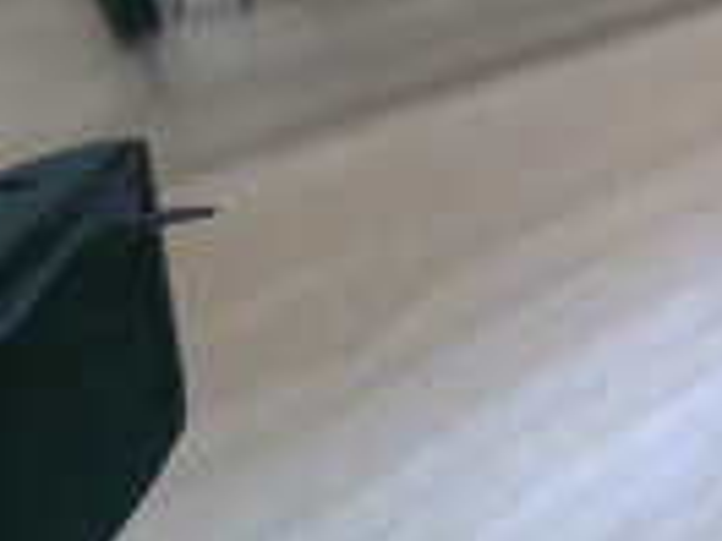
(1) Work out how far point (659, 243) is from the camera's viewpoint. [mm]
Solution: Its depth is about 193 mm.
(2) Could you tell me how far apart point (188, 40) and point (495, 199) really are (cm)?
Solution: About 6.3 cm.
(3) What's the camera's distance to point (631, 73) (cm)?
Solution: Depth: 21.4 cm.
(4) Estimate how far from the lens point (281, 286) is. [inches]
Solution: Looks like 7.5 in.
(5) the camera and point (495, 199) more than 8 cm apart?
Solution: Yes
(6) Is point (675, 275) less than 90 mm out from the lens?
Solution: No
